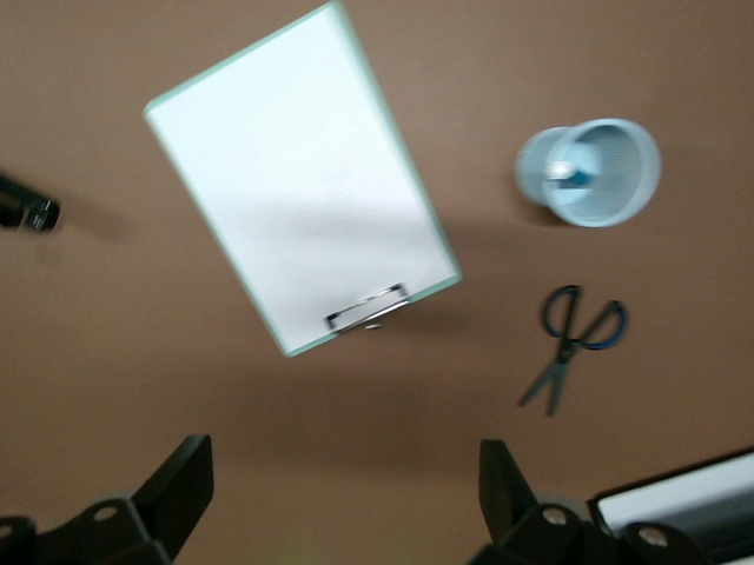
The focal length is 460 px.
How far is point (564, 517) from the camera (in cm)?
10.3
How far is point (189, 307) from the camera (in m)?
0.524
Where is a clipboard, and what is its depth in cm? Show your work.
Location: (280, 140)
Edges: (239, 53), (372, 318)
Size in pixels = sqrt((372 - 239)**2 + (318 - 53)**2) = 297 px
Actual size ~ 30.7 cm
Distance = focal length * actual size / size in pixels = 460 * 30.7 / 297 = 47.5 cm
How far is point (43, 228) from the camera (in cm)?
49.0
